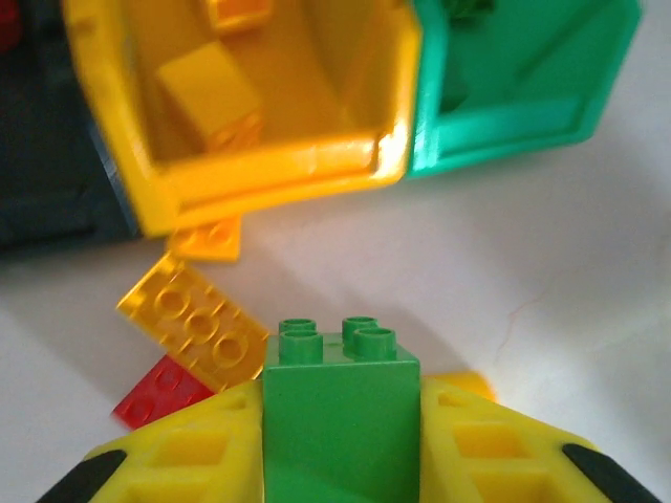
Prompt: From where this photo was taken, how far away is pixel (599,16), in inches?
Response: ~8.1 inches

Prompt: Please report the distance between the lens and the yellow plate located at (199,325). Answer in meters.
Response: ~0.175 meters

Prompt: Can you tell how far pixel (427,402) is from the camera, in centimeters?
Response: ~7.9 centimeters

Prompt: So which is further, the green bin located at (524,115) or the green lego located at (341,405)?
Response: The green bin

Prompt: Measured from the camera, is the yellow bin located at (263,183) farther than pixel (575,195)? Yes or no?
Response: No

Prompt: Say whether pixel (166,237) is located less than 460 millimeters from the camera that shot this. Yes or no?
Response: Yes

